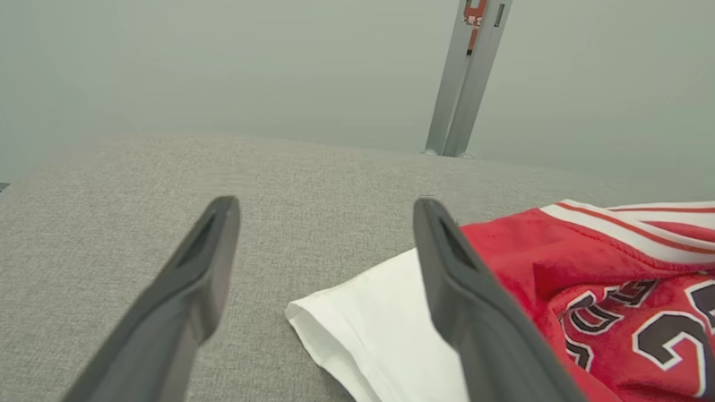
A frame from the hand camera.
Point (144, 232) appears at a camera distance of 0.31 metres.
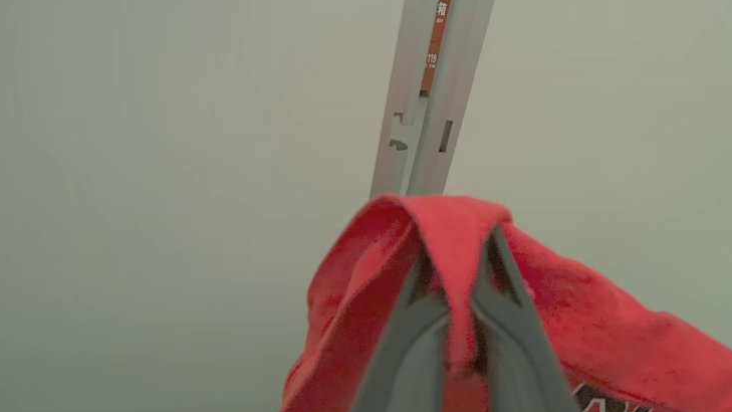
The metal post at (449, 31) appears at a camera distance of 0.44 metres.
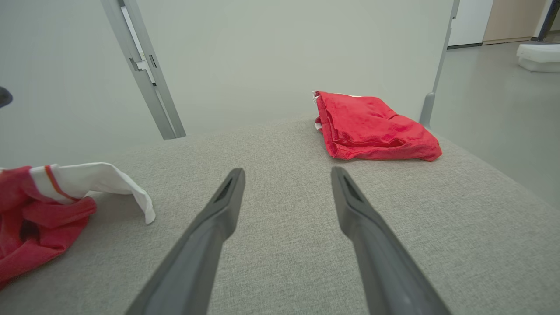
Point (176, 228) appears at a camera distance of 0.23 metres.
